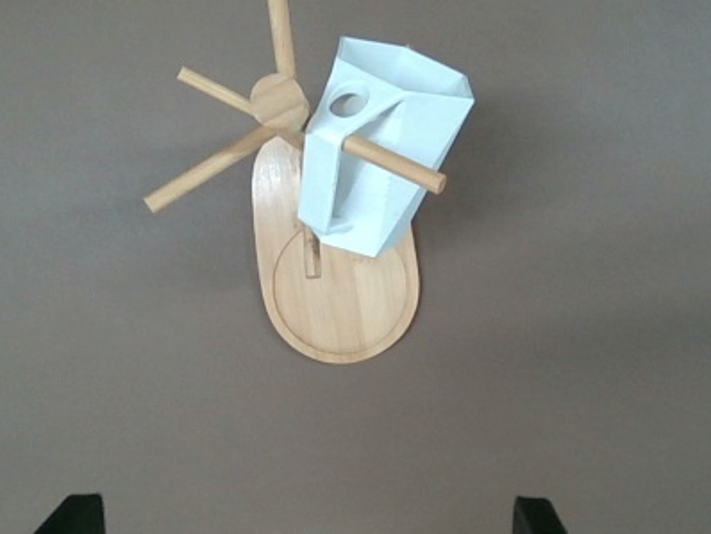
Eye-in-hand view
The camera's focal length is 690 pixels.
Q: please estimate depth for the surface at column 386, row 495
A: 0.63 m
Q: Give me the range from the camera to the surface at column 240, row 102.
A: 0.43 m
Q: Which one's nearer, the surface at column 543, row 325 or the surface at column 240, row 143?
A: The surface at column 240, row 143
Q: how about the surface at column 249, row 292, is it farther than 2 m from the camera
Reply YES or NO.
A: NO
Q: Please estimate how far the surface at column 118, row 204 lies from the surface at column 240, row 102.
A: 0.23 m
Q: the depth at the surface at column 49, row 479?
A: 0.64 m
